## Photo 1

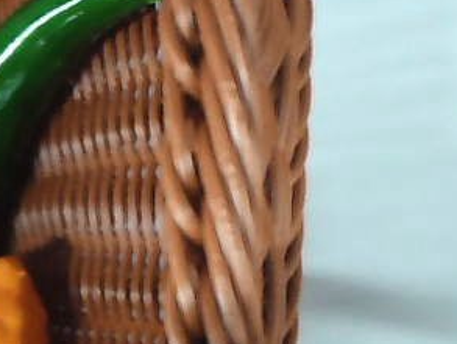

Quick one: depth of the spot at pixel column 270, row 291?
Depth: 11.9cm.

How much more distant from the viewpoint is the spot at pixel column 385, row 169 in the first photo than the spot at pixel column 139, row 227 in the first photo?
3.6cm.

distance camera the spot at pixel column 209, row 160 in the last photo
Roughly 11.0cm.

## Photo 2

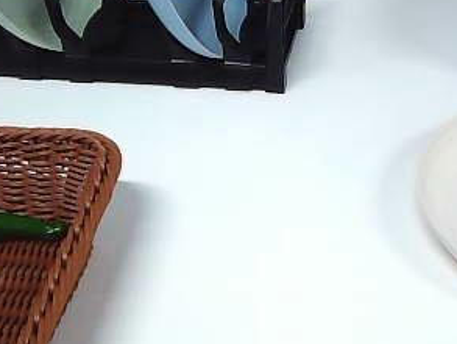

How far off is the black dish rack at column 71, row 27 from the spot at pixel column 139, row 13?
Just about 8.4cm.

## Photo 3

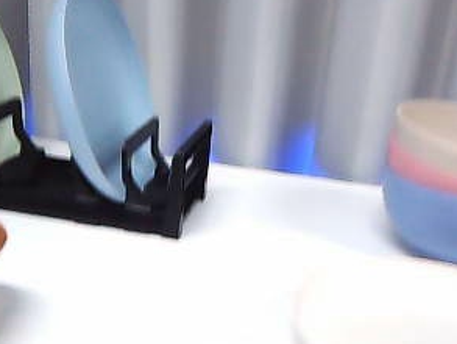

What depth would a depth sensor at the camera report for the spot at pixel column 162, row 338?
It's 45.7cm away.

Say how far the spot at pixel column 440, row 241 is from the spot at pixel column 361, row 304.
Just about 11.4cm.

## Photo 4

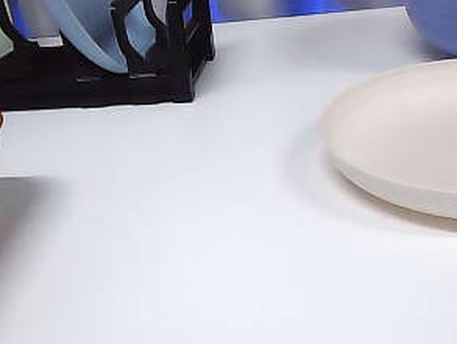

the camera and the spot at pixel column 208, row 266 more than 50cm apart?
No.

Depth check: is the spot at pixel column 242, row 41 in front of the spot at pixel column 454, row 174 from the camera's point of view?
No.

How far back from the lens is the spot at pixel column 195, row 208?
Looks like 42.3cm.

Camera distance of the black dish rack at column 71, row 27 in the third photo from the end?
Approximately 61.9cm.

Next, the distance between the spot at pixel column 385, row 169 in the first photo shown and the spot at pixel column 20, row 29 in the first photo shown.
I'd say 11.8cm.

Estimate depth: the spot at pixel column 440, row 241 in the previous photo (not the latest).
Close to 58.3cm.

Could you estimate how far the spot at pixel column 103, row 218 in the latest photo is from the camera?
That's 42.6cm.

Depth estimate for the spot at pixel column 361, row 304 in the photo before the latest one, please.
Looks like 51.0cm.

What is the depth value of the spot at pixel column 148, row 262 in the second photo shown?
Roughly 45.4cm from the viewpoint.

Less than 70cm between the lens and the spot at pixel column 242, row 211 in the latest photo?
Yes.

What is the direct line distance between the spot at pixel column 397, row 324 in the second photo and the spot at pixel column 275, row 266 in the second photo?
It's about 8.5cm.

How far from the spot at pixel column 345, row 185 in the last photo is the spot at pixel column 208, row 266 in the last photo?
Estimated: 11.0cm.

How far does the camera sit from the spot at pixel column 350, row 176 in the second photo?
I'd estimate 50.6cm.

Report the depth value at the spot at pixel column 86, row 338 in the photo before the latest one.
Somewhere near 44.7cm.

